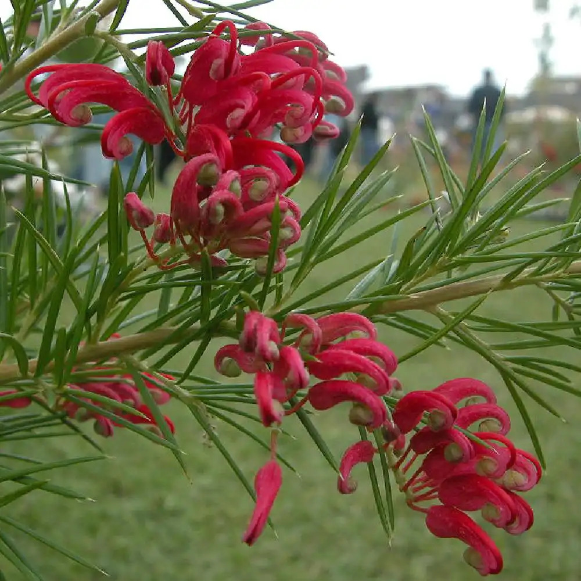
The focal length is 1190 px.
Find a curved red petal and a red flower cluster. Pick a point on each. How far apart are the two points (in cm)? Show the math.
Curved red petal: pixel (467, 535), depth ≈ 24.7 cm
Red flower cluster: pixel (214, 132), depth ≈ 23.5 cm
Difference across the image ≈ 9.7 cm
Depth difference = 24.7 - 23.5 = 1.2 cm
Distance = √(difference across the image² + depth difference²) = √(9.7² + 1.2²) = 9.8 cm
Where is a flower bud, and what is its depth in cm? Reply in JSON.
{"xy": [137, 212], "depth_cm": 23.7}
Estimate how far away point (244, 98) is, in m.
0.237
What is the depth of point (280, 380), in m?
0.221
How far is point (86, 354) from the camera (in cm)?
27.0
